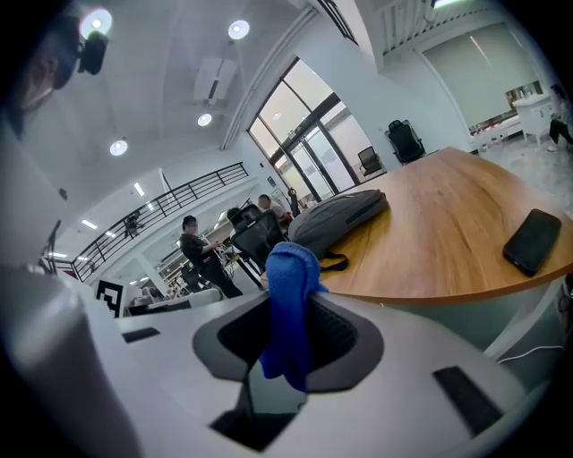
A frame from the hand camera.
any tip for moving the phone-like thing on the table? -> Grip it gently by its sides and keep pressure off the flat face.
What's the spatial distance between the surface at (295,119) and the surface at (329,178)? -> They're about 2.33 m apart.
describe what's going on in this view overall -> It's a tilted fisheye view of a bright, high-ceilinged office with people in the background and a railed upper level. A wooden table on the right has items on it, and the gripper in the foreground has something soft between its jaws.
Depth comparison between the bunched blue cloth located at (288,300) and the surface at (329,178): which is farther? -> The surface at (329,178), I'd say.
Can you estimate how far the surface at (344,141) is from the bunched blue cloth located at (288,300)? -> Somewhere around 4.45 m.
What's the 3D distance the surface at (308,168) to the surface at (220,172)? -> I'd say 3.76 m.
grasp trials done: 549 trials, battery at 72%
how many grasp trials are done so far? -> 549 grasp trials are done so far.
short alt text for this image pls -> Gripper view of a busy office
